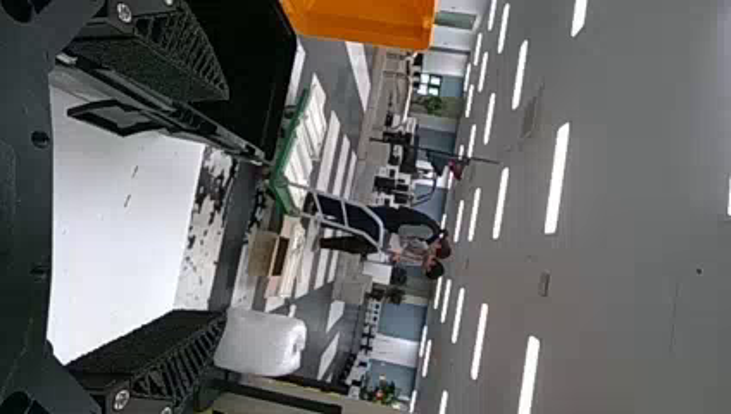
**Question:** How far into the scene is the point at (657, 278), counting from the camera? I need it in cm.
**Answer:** 237.5 centimeters

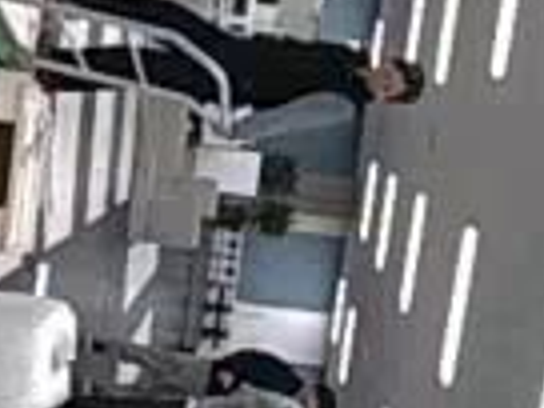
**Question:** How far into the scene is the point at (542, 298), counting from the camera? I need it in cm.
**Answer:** 502.9 centimeters

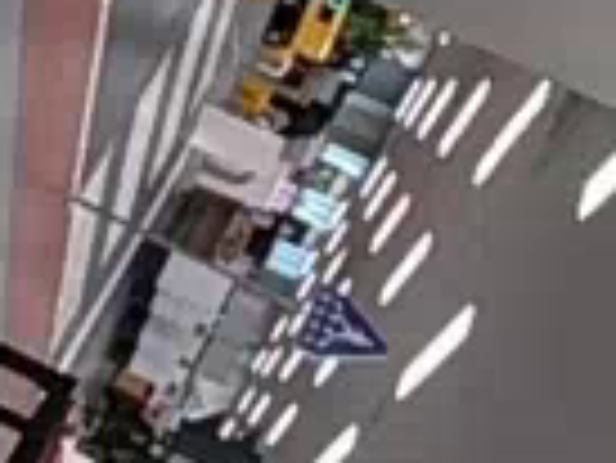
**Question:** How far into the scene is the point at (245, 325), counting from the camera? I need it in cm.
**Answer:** 1090.7 centimeters

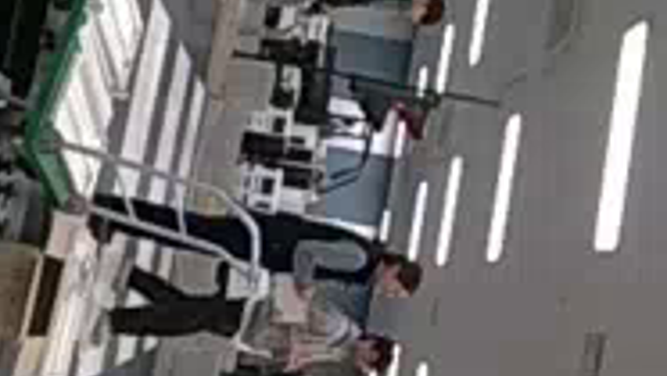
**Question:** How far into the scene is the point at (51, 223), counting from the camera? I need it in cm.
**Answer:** 283.9 centimeters

